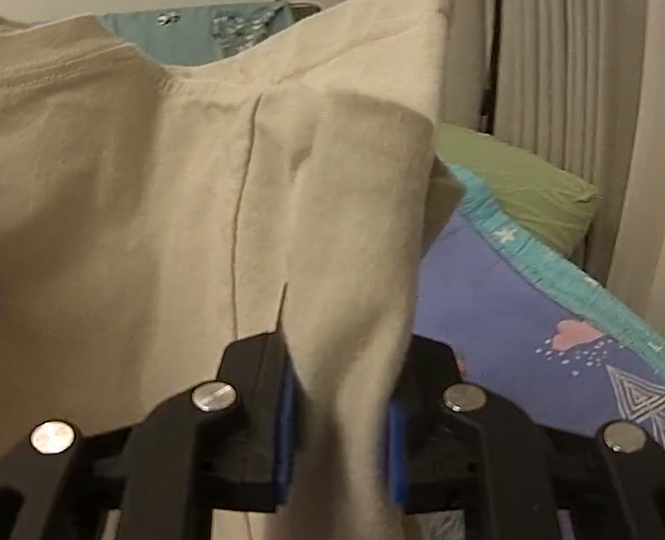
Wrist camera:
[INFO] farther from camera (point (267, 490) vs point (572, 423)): Point (572, 423)
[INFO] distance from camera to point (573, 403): 43 centimeters
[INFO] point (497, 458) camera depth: 7 centimeters
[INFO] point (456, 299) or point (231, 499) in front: Point (231, 499)
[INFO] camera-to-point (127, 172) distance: 17 centimeters
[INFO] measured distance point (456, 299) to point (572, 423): 23 centimeters
